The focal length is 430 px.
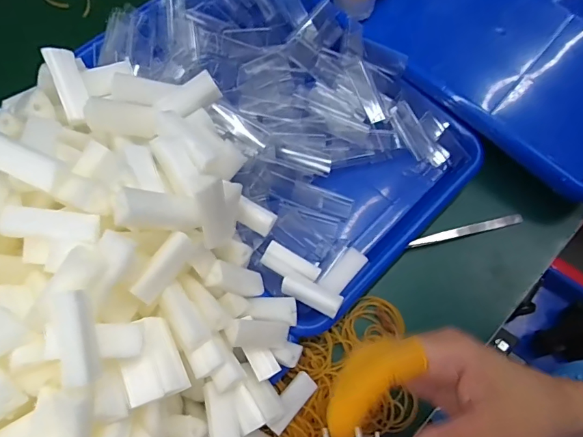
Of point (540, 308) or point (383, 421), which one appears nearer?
point (383, 421)

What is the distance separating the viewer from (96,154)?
27.7 cm

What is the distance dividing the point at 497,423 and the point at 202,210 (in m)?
0.19

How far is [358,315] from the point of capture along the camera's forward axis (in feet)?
1.16

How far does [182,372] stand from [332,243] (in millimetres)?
174

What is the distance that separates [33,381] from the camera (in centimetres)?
20.9

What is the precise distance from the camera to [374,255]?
353 mm

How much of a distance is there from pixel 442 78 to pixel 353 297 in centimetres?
35.7

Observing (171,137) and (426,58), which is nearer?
(171,137)

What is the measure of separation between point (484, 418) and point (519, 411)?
0.064 feet

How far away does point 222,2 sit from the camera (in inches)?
17.91

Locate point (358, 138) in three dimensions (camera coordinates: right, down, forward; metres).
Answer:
(0.060, -0.070, 0.395)

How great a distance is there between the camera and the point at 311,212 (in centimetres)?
37.2

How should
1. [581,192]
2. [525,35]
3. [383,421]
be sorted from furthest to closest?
[525,35] > [581,192] > [383,421]

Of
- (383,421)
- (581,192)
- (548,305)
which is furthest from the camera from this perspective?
(548,305)

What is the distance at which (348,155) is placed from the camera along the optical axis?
0.39m

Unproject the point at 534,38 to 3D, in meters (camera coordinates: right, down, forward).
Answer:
(0.288, -0.210, 0.538)

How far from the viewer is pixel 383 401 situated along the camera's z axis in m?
0.33

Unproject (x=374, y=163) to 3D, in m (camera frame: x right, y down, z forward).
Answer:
(0.078, -0.050, 0.414)

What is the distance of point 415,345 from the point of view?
22.1 centimetres

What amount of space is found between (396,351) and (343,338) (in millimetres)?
122

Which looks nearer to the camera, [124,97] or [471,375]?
[471,375]

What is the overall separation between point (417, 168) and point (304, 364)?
206 mm
